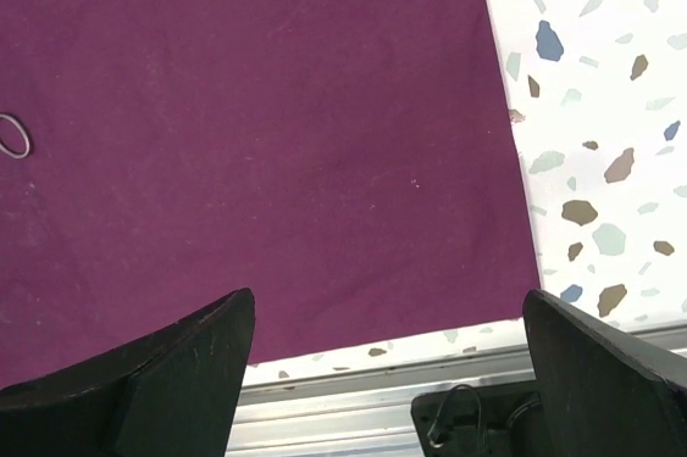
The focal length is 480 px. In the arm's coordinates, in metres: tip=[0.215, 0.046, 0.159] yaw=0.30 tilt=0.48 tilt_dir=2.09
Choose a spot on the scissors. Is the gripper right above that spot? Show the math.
Scissors: pixel (23, 154)
Spot straight below the gripper: (420, 175)
Gap right in the image ≈ -0.255 m
Gap up in the image ≈ 0.009 m
Image right, in the arm's axes = (cos(yaw), sin(yaw)) = (cos(0.30), sin(0.30)) = (0.955, 0.296)
Image up, in the arm's axes = (-sin(yaw), cos(yaw)) = (-0.296, 0.955)
Move = gap right × image right + gap up × image up = -0.255 × (0.955, 0.296) + 0.009 × (-0.296, 0.955) = (-0.246, -0.067) m
New position = tip + move = (0.215, 0.046) + (-0.246, -0.067) = (-0.031, -0.021) m
Distance to move = √((-0.246)² + (-0.067)²) = 0.255 m
Lined up (within 0.02 m)? 0.255 ≥ 0.02, so no
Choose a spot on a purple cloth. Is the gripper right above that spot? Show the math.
Purple cloth: pixel (273, 120)
Spot straight below the gripper: (420, 175)
Gap right in the image ≈ -0.087 m
Gap up in the image ≈ 0.031 m
Image right, in the arm's axes = (cos(yaw), sin(yaw)) = (cos(0.30), sin(0.30)) = (0.955, 0.296)
Image up, in the arm's axes = (-sin(yaw), cos(yaw)) = (-0.296, 0.955)
Move = gap right × image right + gap up × image up = -0.087 × (0.955, 0.296) + 0.031 × (-0.296, 0.955) = (-0.092, 0.004) m
New position = tip + move = (0.215, 0.046) + (-0.092, 0.004) = (0.123, 0.050) m
Distance to move = √((-0.092)² + 0.004²) = 0.092 m
Lined up (within 0.02 m)? 0.092 ≥ 0.02, so no
